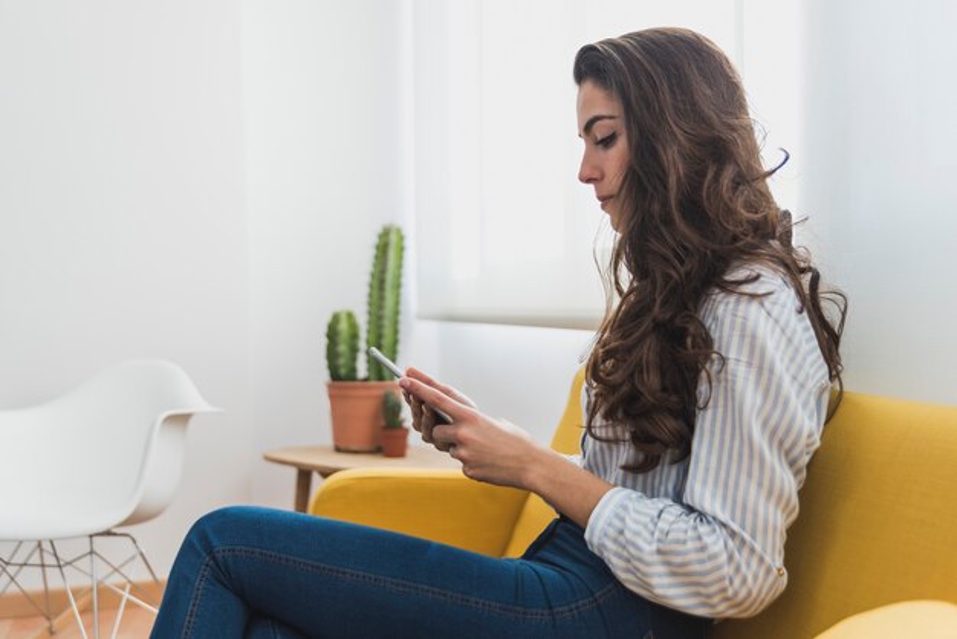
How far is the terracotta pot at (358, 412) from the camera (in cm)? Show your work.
Edge pixels: (327, 398), (399, 398)
True size ≈ 20.8 cm
Apparent size = 399 − 327 = 72 px
Focal length ≈ 1120 px
Distance = focal length × true size ÷ apparent size = 1120 × 20.8 ÷ 72 = 323.6 cm
